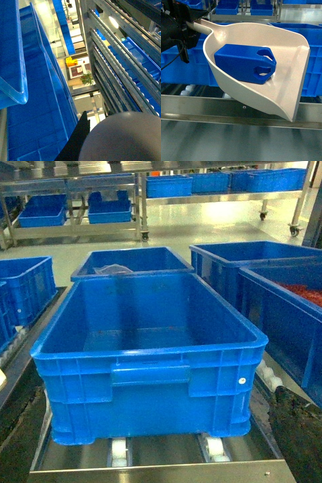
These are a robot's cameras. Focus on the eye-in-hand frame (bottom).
Find the true width of the rail stand blue crates @ (150, 355).
about 11.7 in
Find the depth of the rail stand blue crates @ (150, 355).
about 13.5 in
